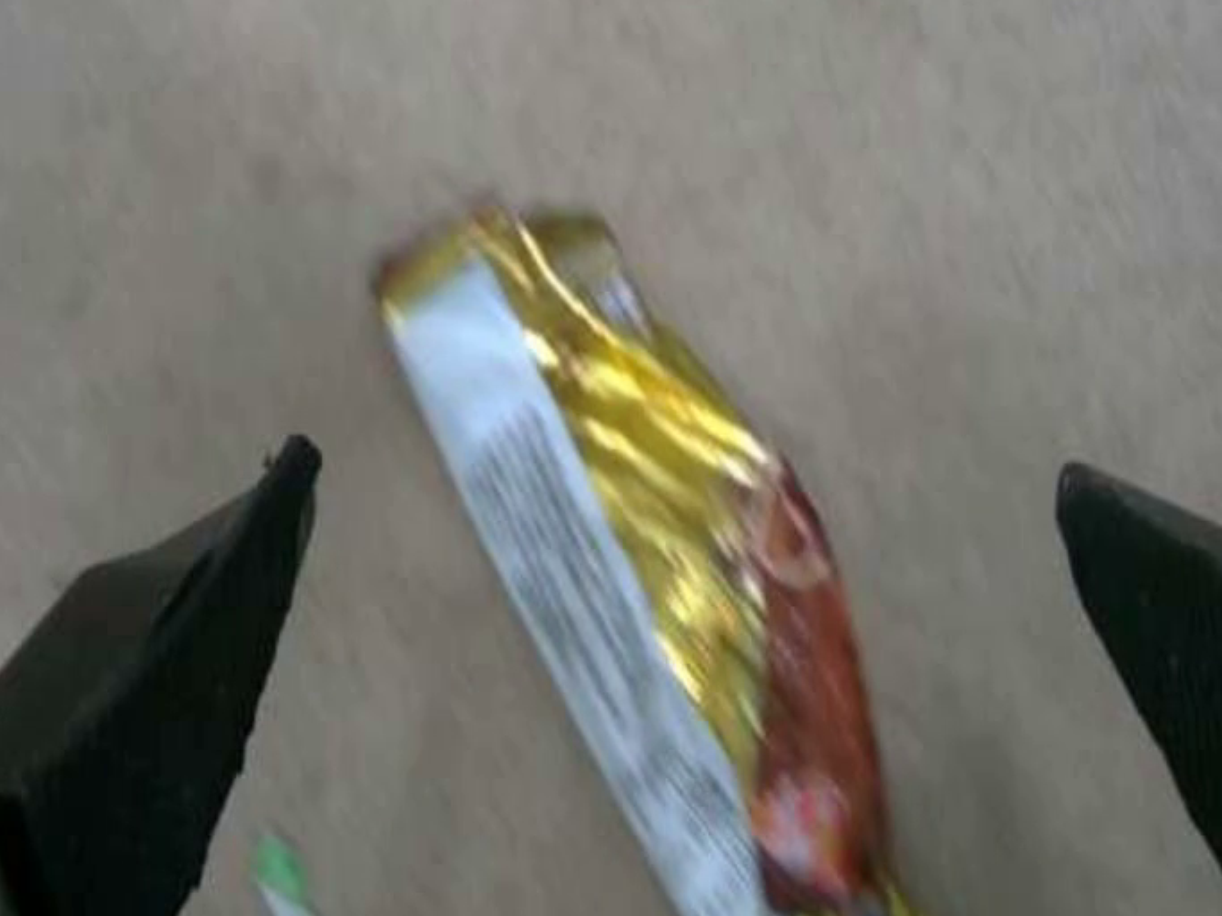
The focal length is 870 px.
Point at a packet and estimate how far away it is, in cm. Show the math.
Position in the image: (661, 553)
Opposite edges: (571, 715), (837, 578)
Apparent span = √((837 − 571)² + (715 − 578)²) = 299 px
Actual span ≈ 6.1 cm
Distance from the camera = focal length × actual span / apparent span = 870 × 6.1 / 299 = 17.7 cm
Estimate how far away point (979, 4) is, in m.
0.223
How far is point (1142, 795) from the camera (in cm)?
21.4
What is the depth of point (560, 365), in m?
0.193
